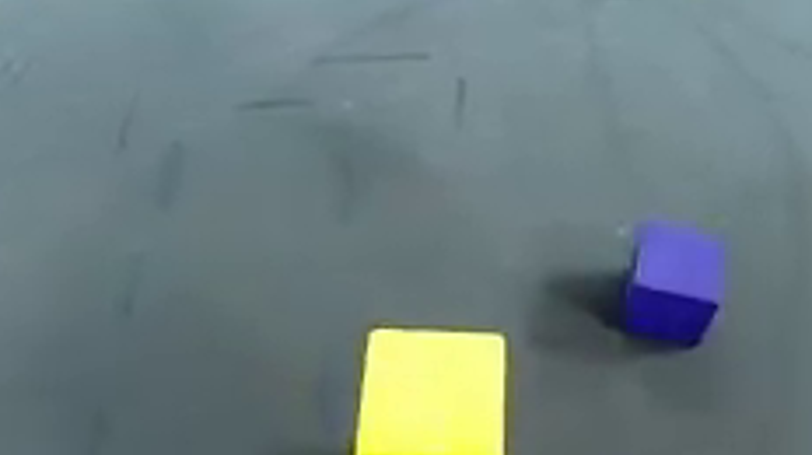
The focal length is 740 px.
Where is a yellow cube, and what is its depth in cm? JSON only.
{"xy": [435, 390], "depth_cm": 15.5}
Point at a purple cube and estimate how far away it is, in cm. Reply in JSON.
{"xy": [677, 285], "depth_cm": 24.2}
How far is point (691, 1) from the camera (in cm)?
38.5
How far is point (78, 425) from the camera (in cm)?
24.7
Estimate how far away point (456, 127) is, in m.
0.324
